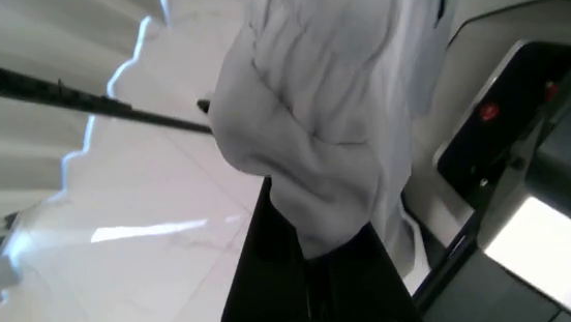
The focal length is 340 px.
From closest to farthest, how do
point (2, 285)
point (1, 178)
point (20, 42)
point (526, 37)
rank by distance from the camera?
point (526, 37) → point (20, 42) → point (1, 178) → point (2, 285)

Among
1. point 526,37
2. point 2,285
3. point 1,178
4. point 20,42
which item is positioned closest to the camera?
point 526,37

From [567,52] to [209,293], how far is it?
107.5 centimetres

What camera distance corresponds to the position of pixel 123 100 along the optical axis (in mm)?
1269

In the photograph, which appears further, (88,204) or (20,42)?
(88,204)

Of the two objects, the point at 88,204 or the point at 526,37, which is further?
the point at 88,204

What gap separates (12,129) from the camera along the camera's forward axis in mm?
1074

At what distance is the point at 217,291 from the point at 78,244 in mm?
674

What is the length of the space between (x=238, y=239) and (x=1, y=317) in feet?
4.384

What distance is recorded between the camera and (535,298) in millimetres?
232

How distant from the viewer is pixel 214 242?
1.092 m

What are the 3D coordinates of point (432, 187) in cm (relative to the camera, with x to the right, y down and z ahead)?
(27.4, 5.0, 63.4)

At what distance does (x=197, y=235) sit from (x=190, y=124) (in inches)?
18.48

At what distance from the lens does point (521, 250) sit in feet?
0.753

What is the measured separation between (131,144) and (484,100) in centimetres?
112.3

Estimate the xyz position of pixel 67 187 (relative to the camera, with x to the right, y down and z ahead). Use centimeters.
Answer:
(-90.9, 11.3, 135.3)

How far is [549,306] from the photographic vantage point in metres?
0.230

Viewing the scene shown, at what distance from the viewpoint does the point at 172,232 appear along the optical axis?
3.785 feet

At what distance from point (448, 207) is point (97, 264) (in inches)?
49.79

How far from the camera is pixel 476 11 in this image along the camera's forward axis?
84.6 cm

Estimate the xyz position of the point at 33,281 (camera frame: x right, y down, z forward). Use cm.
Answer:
(-110.8, 52.9, 140.8)

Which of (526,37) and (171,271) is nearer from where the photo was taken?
(526,37)

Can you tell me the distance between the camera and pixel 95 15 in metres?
1.074
